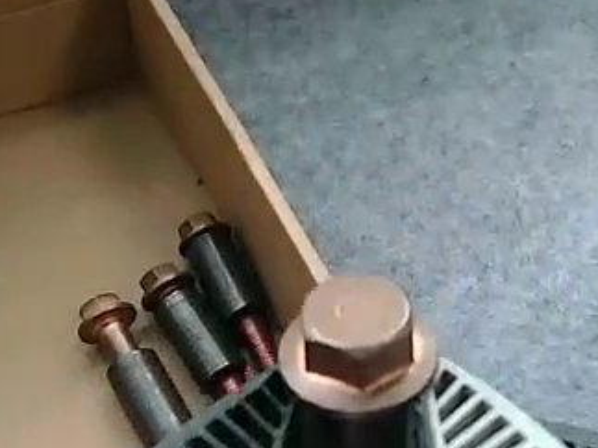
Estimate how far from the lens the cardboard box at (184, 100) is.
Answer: Depth: 30.3 cm.
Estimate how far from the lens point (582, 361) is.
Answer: Depth: 28.0 cm.
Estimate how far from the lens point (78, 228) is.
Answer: Depth: 32.2 cm.
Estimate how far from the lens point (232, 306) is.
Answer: Depth: 28.8 cm.
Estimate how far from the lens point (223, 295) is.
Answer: Depth: 29.1 cm.
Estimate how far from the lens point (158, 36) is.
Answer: Depth: 30.3 cm.
